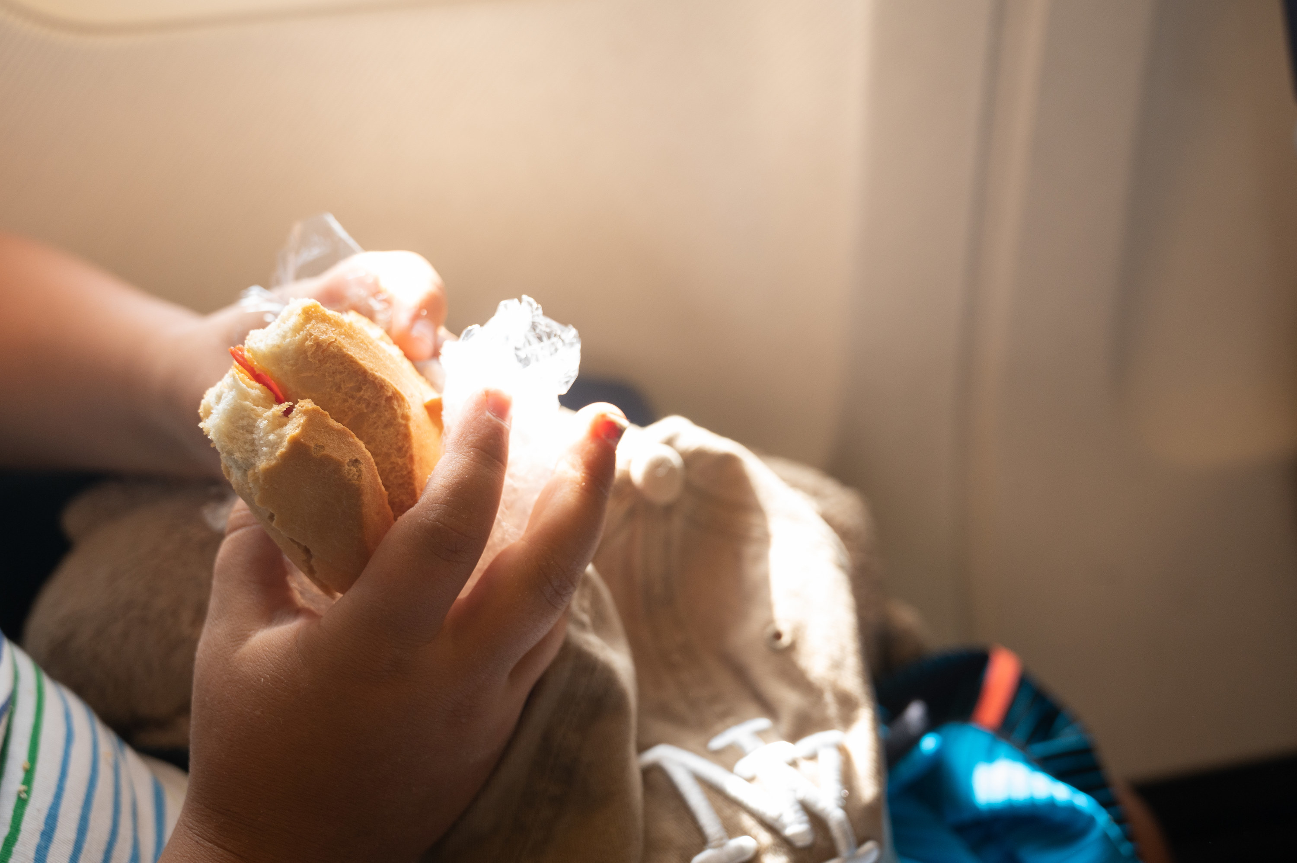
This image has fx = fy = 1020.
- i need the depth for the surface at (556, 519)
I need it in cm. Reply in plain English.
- Seen from the camera, the surface at (556, 519) lies at a depth of 27 cm.
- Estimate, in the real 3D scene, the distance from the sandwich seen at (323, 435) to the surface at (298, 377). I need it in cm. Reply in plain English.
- The actual distance between the sandwich seen at (323, 435) and the surface at (298, 377) is close to 2 cm.
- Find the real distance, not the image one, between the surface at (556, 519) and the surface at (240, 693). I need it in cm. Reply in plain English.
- distance from the surface at (556, 519) to the surface at (240, 693) is roughly 9 cm
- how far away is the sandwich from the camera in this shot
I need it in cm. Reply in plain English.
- The sandwich lies at roughly 24 cm from the camera.
